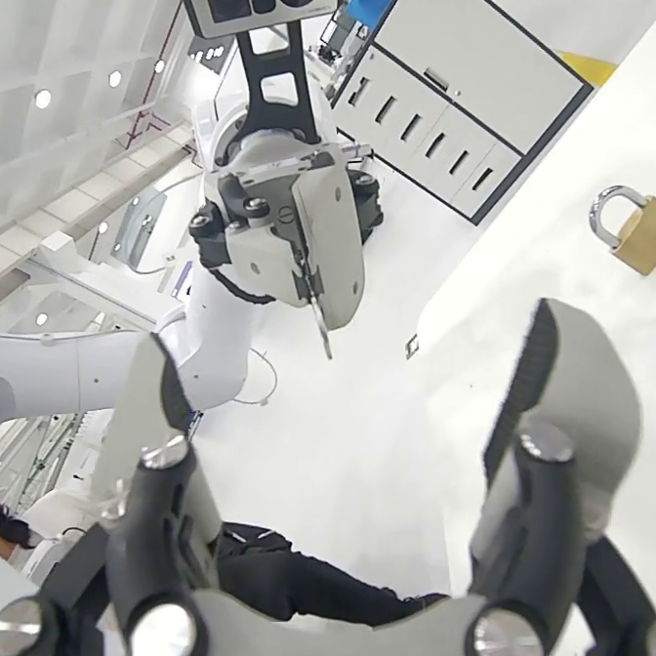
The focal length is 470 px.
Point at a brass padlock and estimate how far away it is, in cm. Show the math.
Position in the image: (653, 225)
Edge pixels: (612, 251), (652, 197)
Apparent size = sqrt((652 - 612)^2 + (251 - 197)^2) = 67 px
Physical size: about 4.2 cm
Depth = focal length * physical size / apparent size = 470 * 4.2 / 67 = 29.5 cm
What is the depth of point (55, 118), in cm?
492.9
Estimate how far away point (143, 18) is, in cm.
517.2
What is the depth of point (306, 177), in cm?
21.5
